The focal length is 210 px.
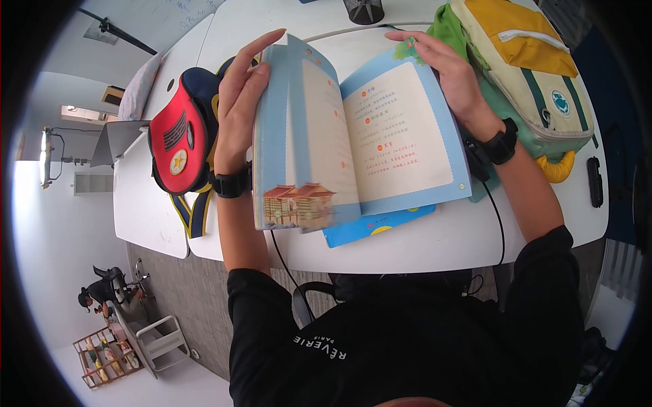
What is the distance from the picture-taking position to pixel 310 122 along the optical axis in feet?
0.587

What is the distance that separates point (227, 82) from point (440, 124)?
0.231m

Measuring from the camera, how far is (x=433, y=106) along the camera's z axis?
0.199 m

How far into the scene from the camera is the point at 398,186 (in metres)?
0.253

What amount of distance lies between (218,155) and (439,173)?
0.259m

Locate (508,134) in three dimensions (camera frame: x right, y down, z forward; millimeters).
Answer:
(194, -75, 160)

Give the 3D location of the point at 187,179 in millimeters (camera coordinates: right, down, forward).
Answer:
(-317, -51, 370)

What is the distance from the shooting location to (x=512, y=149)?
164mm

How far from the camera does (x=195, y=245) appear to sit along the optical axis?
0.492m

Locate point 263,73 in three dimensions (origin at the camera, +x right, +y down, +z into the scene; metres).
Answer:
(-0.071, -0.133, 0.175)

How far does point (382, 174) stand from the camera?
10.38 inches

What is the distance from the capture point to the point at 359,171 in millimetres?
286

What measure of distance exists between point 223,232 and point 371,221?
9.02 inches

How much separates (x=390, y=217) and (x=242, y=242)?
0.749ft

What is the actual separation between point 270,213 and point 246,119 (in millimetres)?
95

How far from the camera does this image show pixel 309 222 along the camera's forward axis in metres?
0.166

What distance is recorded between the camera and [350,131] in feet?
0.934

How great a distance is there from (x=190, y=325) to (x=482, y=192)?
2.909 metres
